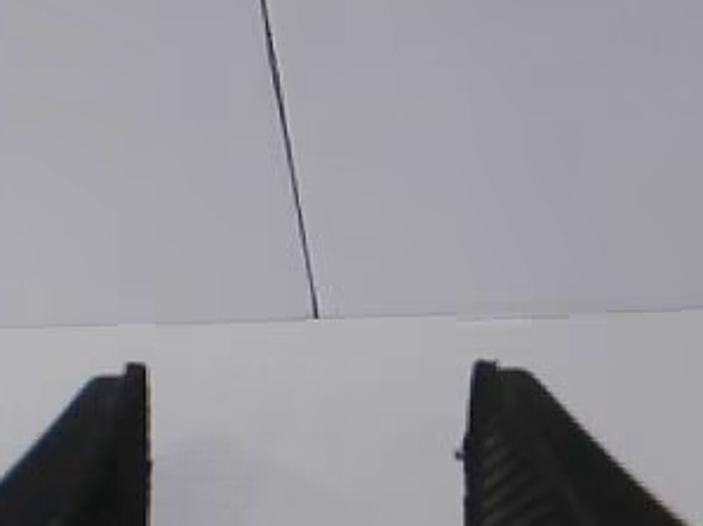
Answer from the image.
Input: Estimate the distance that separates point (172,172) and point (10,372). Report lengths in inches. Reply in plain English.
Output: Point (172,172) and point (10,372) sit about 6.9in from each other.
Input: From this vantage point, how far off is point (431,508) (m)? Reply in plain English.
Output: The estimated depth of point (431,508) from the camera is 0.588m.
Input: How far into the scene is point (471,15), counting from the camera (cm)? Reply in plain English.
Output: The depth of point (471,15) is 65.1cm.
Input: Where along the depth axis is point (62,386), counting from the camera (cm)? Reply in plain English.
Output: The z-distance from the camera to point (62,386) is 74.4cm.
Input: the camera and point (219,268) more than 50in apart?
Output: No.
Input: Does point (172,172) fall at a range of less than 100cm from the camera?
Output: Yes.
